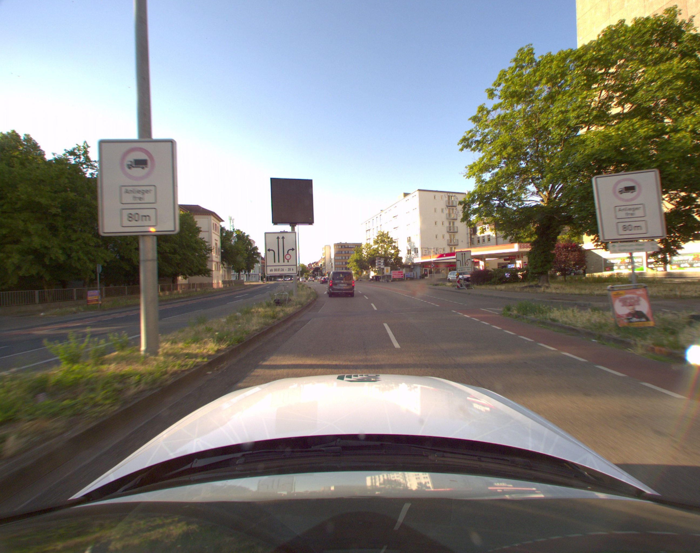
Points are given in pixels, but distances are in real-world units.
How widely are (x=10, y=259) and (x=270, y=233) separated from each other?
1582cm

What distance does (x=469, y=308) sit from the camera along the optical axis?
11507mm

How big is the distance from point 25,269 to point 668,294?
35216 millimetres

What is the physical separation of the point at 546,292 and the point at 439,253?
3978 cm

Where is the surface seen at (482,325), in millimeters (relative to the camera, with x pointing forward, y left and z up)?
(7759, -3770, -1485)

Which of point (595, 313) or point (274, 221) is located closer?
point (595, 313)

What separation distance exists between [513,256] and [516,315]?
29519 millimetres

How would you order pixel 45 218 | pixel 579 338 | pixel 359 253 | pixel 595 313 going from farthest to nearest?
pixel 359 253 → pixel 45 218 → pixel 595 313 → pixel 579 338

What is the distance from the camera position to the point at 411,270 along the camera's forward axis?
190ft

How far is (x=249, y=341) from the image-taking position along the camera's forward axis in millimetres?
5768

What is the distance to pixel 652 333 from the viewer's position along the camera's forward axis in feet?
17.5

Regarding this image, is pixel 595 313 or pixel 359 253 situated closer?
pixel 595 313

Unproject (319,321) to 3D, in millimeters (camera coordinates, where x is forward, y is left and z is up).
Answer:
(8730, 1182, -1532)

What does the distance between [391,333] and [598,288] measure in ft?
53.5

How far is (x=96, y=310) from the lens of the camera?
16.3 metres

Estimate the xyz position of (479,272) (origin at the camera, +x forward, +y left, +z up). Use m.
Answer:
(24.71, -11.75, 0.19)

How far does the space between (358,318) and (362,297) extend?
8.19 metres

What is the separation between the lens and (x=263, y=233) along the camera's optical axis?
39.9 feet

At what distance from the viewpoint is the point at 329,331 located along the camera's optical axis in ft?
23.8

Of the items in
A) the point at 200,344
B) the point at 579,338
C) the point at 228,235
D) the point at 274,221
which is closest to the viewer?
the point at 200,344

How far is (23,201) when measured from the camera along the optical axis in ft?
54.2

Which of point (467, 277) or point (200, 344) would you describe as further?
point (467, 277)

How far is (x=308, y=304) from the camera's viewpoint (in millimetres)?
12905
